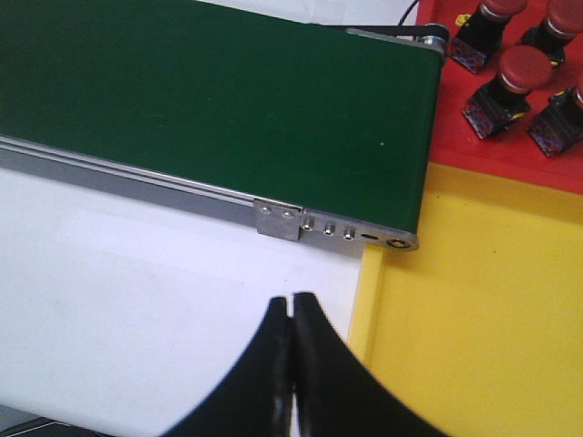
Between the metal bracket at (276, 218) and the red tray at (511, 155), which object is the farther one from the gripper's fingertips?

the red tray

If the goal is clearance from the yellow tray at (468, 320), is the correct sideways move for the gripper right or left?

left

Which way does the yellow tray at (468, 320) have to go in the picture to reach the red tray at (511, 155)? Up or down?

up

